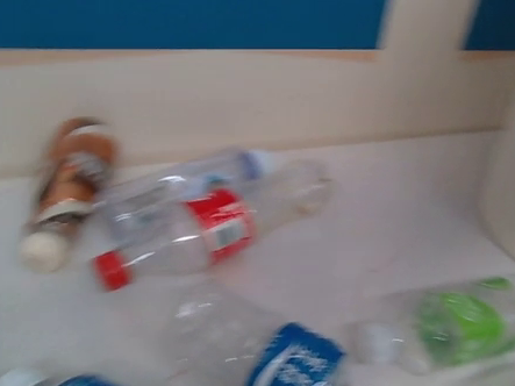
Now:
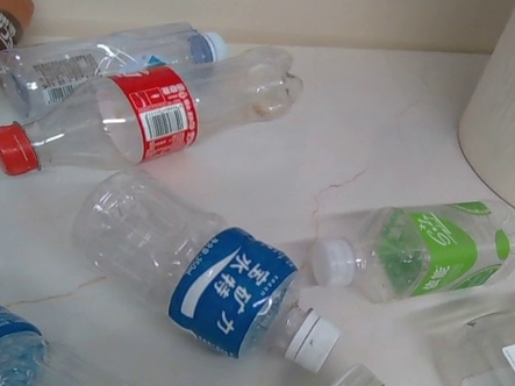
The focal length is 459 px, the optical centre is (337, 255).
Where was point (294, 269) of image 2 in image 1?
[344, 353]
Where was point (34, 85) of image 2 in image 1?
[125, 215]
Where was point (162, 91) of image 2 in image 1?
[222, 209]
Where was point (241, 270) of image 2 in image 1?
[301, 359]
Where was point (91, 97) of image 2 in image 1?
[169, 220]
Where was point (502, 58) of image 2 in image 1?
[510, 145]
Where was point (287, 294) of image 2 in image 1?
[340, 376]
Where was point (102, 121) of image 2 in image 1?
[178, 239]
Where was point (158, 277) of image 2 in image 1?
[233, 369]
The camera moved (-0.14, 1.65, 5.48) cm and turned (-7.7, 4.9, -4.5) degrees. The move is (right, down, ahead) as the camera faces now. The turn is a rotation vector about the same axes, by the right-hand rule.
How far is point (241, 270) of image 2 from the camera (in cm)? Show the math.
In image 1: (301, 359)
Lens distortion: small
With the camera's turn undone = (301, 359) rotated by (7.7, -4.9, 4.5) degrees = (257, 292)
Disparity in y = 292 - 270 = 22 px
Pixels from centre = 292 - 255 = 37 px
Depth = (focal length * move down - pixels from centre * move ahead) / disparity = (459 * 1.65 - 37 * 5.48) / 22 = (757.35 - 202.76) / 22 = 554.59 / 22 = 25.2 cm
